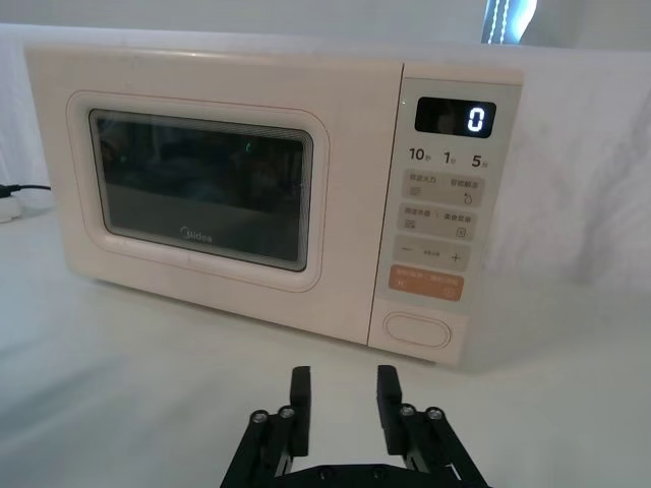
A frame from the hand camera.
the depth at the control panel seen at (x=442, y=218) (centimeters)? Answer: 30.2 centimeters
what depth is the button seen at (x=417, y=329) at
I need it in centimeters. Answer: 34.1 centimeters
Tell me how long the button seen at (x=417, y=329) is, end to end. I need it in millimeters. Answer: 56 millimeters
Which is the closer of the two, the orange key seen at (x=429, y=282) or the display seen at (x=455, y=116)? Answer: the display
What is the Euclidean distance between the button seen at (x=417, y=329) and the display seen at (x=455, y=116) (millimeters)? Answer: 174 millimeters
